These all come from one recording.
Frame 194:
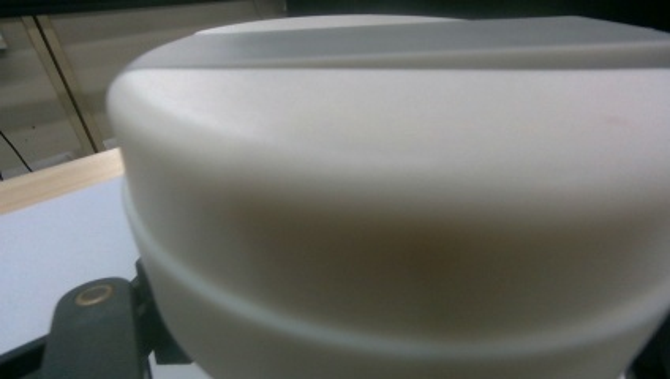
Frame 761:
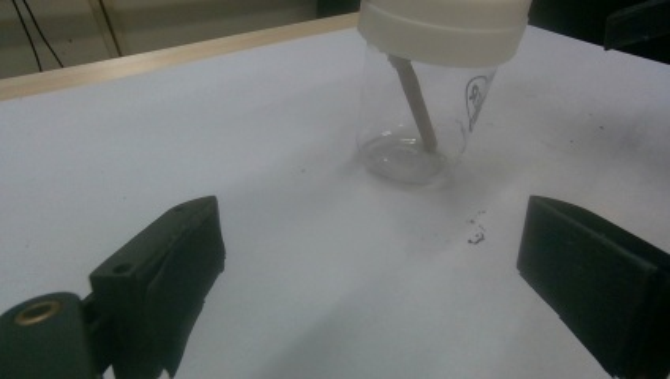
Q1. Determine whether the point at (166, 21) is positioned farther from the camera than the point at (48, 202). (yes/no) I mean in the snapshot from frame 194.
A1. yes

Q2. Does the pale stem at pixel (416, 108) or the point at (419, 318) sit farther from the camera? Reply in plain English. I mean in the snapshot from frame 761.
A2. The pale stem at pixel (416, 108) is farther.

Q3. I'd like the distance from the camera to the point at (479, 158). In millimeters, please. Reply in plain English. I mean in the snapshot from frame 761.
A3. Its depth is about 252 millimeters.

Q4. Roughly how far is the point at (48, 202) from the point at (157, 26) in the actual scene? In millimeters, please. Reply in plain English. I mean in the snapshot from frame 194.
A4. Looks like 1259 millimeters.

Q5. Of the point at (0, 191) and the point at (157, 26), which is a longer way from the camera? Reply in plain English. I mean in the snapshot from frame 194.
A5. the point at (157, 26)

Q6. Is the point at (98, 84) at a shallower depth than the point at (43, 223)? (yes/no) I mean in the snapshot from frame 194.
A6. no

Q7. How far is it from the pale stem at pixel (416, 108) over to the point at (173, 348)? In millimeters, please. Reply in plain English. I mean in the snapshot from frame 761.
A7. Around 158 millimeters, point to point.

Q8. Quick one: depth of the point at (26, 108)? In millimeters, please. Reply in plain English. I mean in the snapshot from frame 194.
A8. I'd say 1070 millimeters.

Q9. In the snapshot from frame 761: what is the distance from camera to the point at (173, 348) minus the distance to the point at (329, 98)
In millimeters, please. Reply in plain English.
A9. Approximately -236 millimeters.

